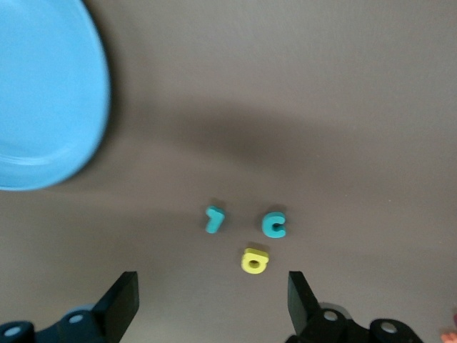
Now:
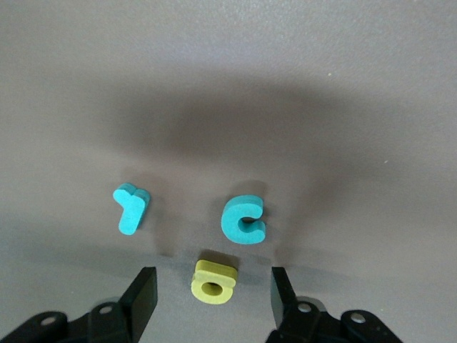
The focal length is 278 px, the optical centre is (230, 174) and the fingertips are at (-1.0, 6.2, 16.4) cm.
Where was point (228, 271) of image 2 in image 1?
[263, 253]
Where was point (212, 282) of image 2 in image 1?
[254, 260]
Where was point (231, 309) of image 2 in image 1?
[264, 277]
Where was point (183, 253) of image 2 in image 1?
[239, 243]
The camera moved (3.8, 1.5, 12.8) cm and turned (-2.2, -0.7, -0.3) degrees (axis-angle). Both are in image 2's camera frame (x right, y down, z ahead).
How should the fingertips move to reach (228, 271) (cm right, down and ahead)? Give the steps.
Match in image 1: (263, 253)
Lens distortion: small
With the camera's turn undone = (263, 253) rotated by (2.2, 0.7, 0.3) degrees = (266, 242)
Disparity in x = 266 - 228 = 38 px
Pixels from centre = 266 - 230 = 36 px
Depth = (focal length * move right - pixels from centre * move ahead) / disparity = (278 * 3.8 - 36 * 12.8) / 38 = (1056.4 - 460.8) / 38 = 595.6 / 38 = 15.7 cm
Right of the camera = (x - centre x) * depth / focal length = (228 - 230) * 15.7 / 278 = -0.1 cm
Down from the camera = (y - centre y) * depth / focal length = (271 - 174) * 15.7 / 278 = 5.5 cm
From the fingertips = (right, down, depth) - fingertips = (-0.1, 5.5, 15.7) - (-1.0, 6.2, 16.4) = (0.9, -0.7, -0.7) cm
Between the fingers? yes
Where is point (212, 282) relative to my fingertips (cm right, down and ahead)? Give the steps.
Match in image 1: (254, 260)
Lens distortion: small
With the camera's turn undone = (254, 260) rotated by (2.2, 0.7, 0.3) degrees = (257, 249)
Disparity in x = 257 - 212 = 45 px
Pixels from centre = 257 - 230 = 27 px
Depth = (focal length * move right - pixels from centre * move ahead) / disparity = (278 * 3.8 - 27 * 12.8) / 45 = (1056.4 - 345.6) / 45 = 710.8 / 45 = 15.8 cm
Right of the camera = (x - centre x) * depth / focal length = (212 - 230) * 15.8 / 278 = -1.0 cm
Down from the camera = (y - centre y) * depth / focal length = (282 - 174) * 15.8 / 278 = 6.1 cm
From the fingertips = (right, down, depth) - fingertips = (-1.0, 6.1, 15.8) - (-1.0, 6.2, 16.4) = (0.0, -0.1, -0.6) cm
Between the fingers? yes
